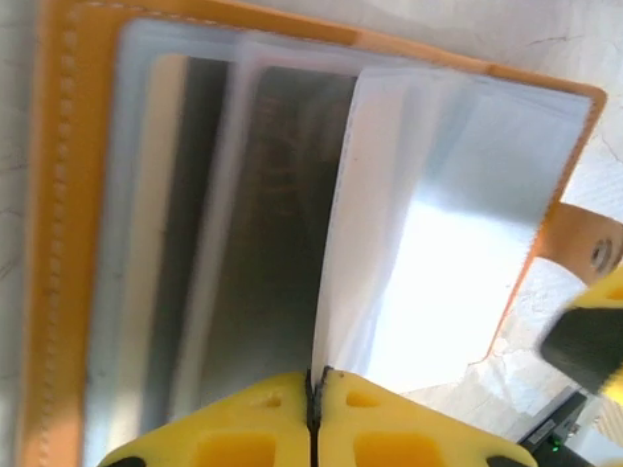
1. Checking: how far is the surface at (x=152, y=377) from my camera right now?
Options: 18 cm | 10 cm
10 cm
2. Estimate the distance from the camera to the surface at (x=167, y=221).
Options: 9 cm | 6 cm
9 cm
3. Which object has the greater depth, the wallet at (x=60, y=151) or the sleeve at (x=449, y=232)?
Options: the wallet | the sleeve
the sleeve
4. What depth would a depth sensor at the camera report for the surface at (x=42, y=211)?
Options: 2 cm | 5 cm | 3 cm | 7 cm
7 cm
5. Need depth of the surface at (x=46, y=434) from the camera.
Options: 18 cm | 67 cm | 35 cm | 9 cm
9 cm
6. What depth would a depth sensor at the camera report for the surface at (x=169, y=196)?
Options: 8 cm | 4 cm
8 cm
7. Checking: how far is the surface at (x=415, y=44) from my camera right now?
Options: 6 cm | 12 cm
12 cm
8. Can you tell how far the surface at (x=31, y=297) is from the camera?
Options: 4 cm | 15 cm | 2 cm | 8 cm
8 cm
